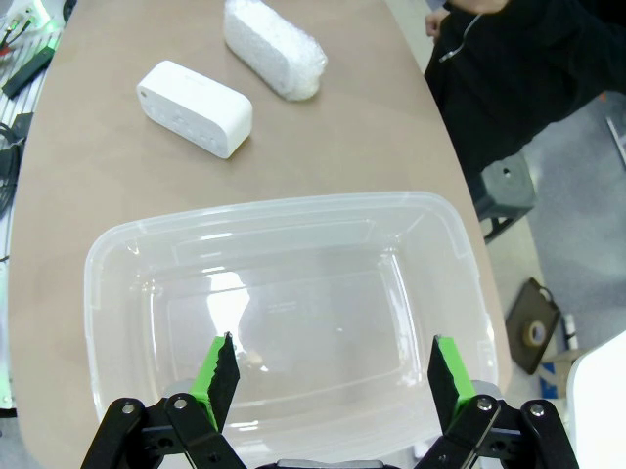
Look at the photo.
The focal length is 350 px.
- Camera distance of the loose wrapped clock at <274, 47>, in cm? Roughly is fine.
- 38 centimetres
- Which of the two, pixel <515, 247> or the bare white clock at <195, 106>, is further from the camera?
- pixel <515, 247>
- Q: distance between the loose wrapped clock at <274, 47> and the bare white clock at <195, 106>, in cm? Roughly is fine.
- 13 centimetres
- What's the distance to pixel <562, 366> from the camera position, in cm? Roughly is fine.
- 120 centimetres
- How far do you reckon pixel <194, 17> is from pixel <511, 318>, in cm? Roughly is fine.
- 157 centimetres
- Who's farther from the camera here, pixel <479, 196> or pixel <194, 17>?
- pixel <479, 196>
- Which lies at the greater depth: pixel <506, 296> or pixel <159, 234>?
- pixel <506, 296>
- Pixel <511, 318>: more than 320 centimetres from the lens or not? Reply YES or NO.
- NO
